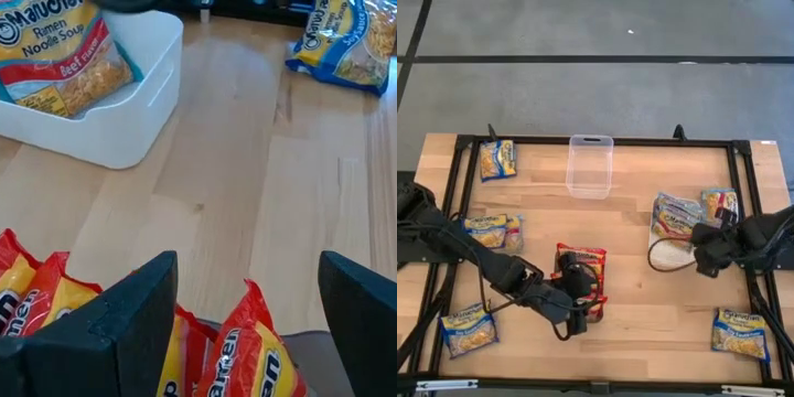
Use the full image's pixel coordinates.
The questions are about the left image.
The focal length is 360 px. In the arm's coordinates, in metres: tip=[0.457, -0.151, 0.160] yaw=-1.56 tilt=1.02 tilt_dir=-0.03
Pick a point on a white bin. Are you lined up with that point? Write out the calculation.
White bin: pixel (117, 122)
Going straight down, the gripper lands at: (227, 328)
Error right in the picture: about -0.080 m
Error up in the picture: about 0.169 m
Picture right, in the arm's axes = (cos(yaw), sin(yaw)) = (cos(-1.56), sin(-1.56)) = (0.011, -1.000)
Picture up, in the arm's axes = (-sin(yaw), cos(yaw)) = (1.000, 0.011)
Move = error right * picture right + error up * picture up = -0.080 * (0.011, -1.000) + 0.169 * (1.000, 0.011) = (0.168, 0.082) m
New position = tip + move = (0.457, -0.151) + (0.168, 0.082) = (0.625, -0.069) m
Distance to move = sqrt(0.168^2 + 0.082^2) = 0.187 m
Lined up (within 0.02 m)? 0.187 >= 0.02, so no
